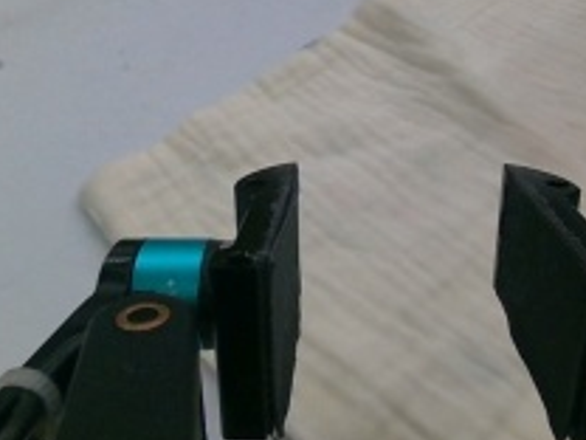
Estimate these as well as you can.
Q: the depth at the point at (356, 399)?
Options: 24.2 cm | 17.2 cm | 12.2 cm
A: 17.2 cm
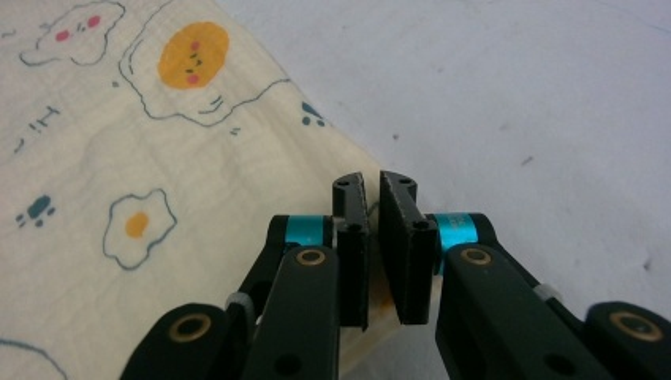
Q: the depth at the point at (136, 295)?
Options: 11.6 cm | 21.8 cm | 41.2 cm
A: 11.6 cm
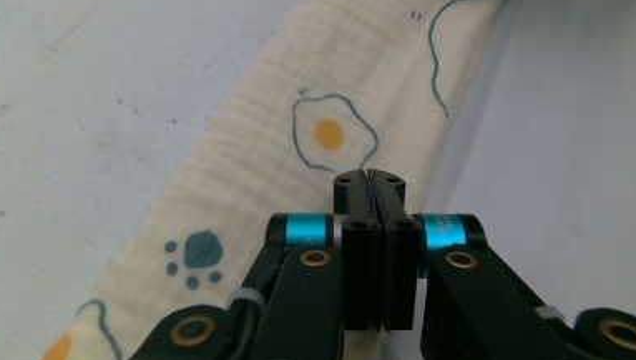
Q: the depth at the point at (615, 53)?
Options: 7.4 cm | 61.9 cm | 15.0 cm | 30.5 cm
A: 15.0 cm
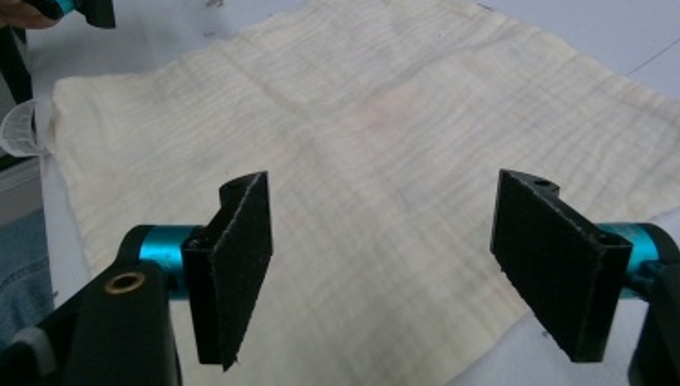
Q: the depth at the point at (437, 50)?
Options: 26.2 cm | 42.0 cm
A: 26.2 cm
